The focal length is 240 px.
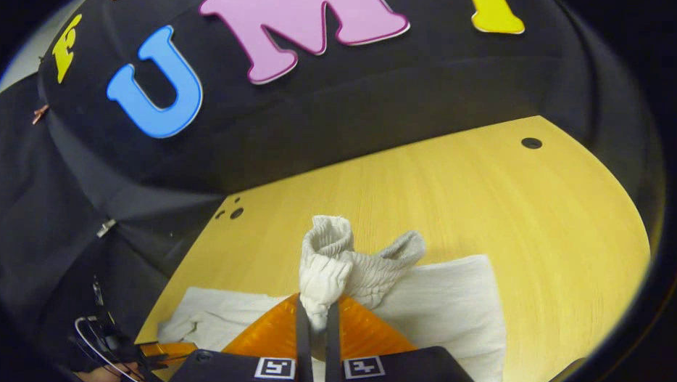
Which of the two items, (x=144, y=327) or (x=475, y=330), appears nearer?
(x=475, y=330)

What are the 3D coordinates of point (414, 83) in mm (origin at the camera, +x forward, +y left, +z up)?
(451, -177, 271)

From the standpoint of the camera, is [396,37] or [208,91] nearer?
[396,37]

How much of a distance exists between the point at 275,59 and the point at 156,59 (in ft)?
1.062

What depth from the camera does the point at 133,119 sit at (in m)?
0.458

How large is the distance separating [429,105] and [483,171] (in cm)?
21.6

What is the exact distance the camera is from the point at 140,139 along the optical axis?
0.524 metres

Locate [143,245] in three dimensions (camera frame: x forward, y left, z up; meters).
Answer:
(0.675, 0.783, -0.252)

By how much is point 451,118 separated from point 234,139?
57.7 cm

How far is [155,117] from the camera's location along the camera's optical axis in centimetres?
47.5

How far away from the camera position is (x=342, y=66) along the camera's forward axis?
43.0cm

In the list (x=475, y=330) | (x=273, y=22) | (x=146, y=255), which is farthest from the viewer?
(x=146, y=255)

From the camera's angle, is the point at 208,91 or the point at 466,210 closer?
the point at 466,210

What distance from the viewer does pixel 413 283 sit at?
27.2 centimetres

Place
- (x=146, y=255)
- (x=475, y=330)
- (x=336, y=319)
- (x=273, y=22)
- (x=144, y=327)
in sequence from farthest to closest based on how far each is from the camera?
(x=146, y=255) > (x=144, y=327) > (x=273, y=22) > (x=475, y=330) > (x=336, y=319)

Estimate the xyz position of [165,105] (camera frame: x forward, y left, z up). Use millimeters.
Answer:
(461, 458, 269)

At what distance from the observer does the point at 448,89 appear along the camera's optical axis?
0.454 m

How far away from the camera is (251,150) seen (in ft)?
2.001

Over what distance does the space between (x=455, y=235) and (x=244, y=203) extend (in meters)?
0.677

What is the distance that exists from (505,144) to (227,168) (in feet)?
2.547

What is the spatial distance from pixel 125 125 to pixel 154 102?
17.3 centimetres

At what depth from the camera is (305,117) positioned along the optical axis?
53.2 cm

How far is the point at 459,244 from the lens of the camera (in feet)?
1.000
